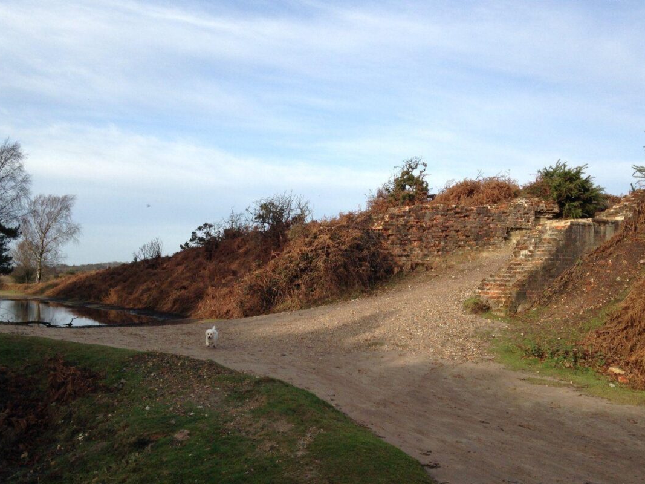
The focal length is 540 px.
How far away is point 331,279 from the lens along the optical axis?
17.8 meters

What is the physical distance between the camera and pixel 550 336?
36.1ft

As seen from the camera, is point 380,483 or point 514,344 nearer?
point 380,483

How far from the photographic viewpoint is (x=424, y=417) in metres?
7.32

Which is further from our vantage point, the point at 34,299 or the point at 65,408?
the point at 34,299

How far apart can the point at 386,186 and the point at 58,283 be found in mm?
25092

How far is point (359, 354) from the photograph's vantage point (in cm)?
1100

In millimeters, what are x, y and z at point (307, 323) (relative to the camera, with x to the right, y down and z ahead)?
(-391, 2116, 14028)

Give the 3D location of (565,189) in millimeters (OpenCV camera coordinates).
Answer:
(8308, -1787, 18677)

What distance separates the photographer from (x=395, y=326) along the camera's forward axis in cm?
1272

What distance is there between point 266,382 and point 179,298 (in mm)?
17903

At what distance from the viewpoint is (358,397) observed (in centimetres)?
806

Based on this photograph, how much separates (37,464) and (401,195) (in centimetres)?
1957

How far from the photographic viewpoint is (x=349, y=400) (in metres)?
7.81

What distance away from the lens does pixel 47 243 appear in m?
46.2

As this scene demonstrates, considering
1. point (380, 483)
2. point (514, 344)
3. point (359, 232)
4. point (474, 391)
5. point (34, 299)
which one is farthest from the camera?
point (34, 299)

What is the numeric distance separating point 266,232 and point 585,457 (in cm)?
2108

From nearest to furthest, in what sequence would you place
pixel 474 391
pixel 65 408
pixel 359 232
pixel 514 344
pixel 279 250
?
pixel 65 408, pixel 474 391, pixel 514 344, pixel 359 232, pixel 279 250

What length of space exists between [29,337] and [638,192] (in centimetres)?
1443

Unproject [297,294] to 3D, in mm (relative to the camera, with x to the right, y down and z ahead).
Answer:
(-839, 1727, 17929)

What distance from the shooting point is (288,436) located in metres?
5.64

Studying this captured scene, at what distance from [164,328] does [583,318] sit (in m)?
10.6

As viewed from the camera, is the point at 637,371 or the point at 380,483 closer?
the point at 380,483
